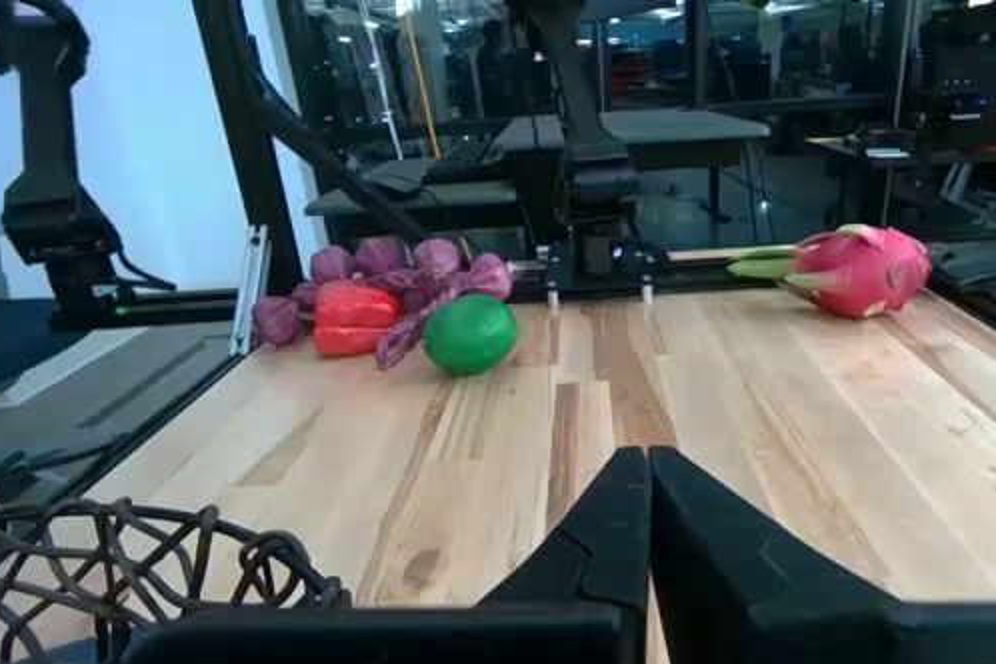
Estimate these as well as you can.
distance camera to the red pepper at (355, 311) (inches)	24
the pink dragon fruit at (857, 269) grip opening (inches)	3
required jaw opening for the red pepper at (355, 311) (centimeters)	8
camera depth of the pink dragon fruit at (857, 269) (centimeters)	61
